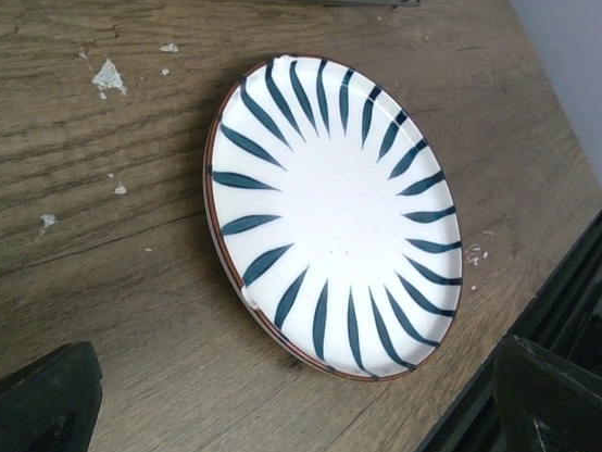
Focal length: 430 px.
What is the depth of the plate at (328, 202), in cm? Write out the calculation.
True span ≈ 19.4 cm
Opposite edges: (256, 66), (408, 371)
Span in the image = √((408 - 256)² + (371 - 66)²) = 341 px
Depth = focal length × true span / span in the image = 430 × 19.4 / 341 = 24.5 cm
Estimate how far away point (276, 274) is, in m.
0.221
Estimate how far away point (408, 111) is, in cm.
35.9
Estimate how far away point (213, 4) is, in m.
0.264
